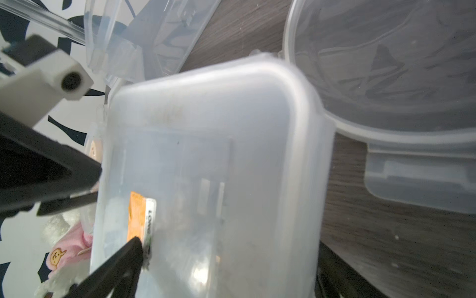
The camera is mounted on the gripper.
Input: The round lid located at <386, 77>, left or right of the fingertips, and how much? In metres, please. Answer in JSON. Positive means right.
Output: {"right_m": 0.091}
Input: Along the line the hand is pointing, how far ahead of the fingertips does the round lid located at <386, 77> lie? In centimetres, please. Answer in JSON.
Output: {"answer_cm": 4.5}
